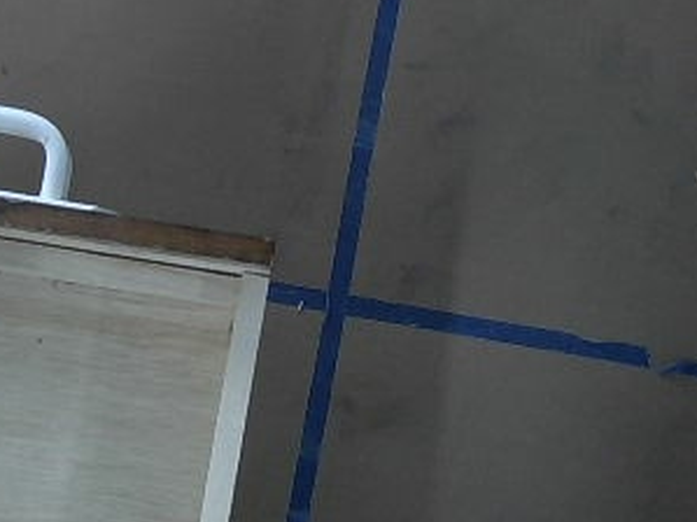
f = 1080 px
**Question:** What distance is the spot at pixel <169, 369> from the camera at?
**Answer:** Around 395 millimeters.

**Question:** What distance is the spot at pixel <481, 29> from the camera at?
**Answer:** Around 514 millimeters.

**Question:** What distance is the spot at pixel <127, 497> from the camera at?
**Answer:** Around 390 millimeters.

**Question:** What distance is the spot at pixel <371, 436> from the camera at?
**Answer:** Around 515 millimeters.

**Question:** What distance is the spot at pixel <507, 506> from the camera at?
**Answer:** Around 519 millimeters.

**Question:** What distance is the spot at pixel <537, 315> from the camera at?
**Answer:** Around 519 millimeters.

